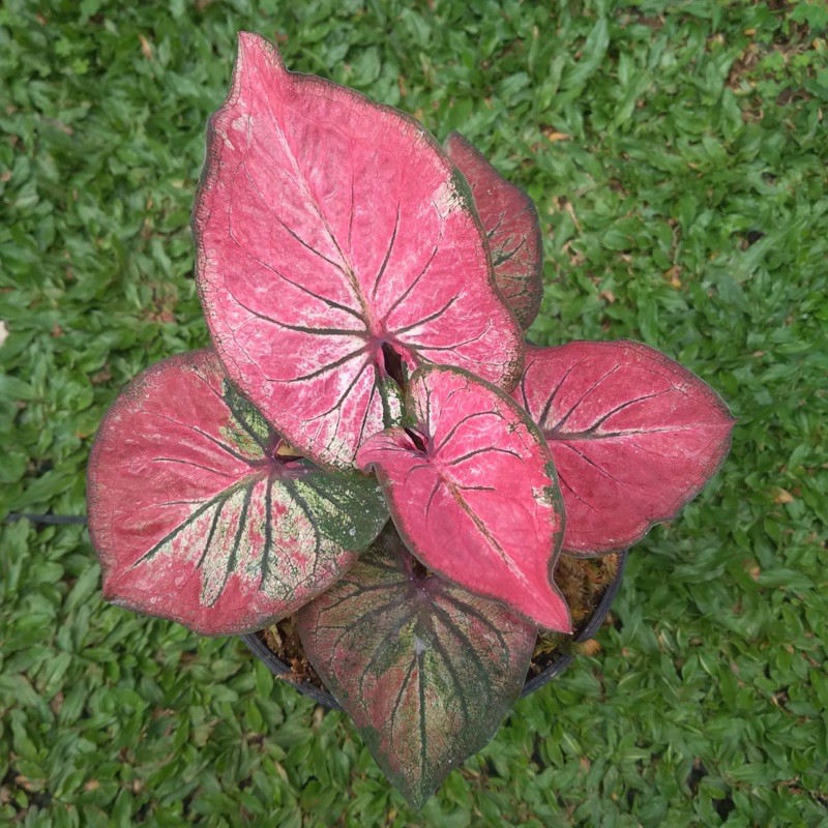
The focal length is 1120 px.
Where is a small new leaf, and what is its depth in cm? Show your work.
Location: (475, 493)
Edge pixels: (411, 377), (550, 627)
Size in the image = sqrt((550 - 411)^2 + (627 - 377)^2) = 286 px
Physical size: about 8.8 cm
Depth = focal length * physical size / size in the image = 1120 * 8.8 / 286 = 34.5 cm
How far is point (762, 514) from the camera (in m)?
0.631
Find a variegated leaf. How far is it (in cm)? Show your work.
Location: (216, 506)
Edge pixels: (100, 427), (330, 583)
Size in the image = sqrt((330 - 100)^2 + (583 - 427)^2) = 278 px
Physical size: about 10.1 cm
Depth = focal length * physical size / size in the image = 1120 * 10.1 / 278 = 40.7 cm
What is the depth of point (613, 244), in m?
0.672
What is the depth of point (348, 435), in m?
0.384
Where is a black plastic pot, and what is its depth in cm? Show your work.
Location: (529, 686)
Edge pixels: (274, 674), (600, 624)
Size in the image = sqrt((600 - 274)^2 + (674 - 624)^2) = 330 px
Physical size: about 14.6 cm
Depth = focal length * physical size / size in the image = 1120 * 14.6 / 330 = 49.6 cm
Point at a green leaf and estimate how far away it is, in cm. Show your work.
Location: (416, 662)
Edge pixels: (354, 565), (472, 751)
Size in the image = sqrt((472 - 354)^2 + (751 - 565)^2) = 220 px
Physical size: about 8.3 cm
Depth = focal length * physical size / size in the image = 1120 * 8.3 / 220 = 42.3 cm
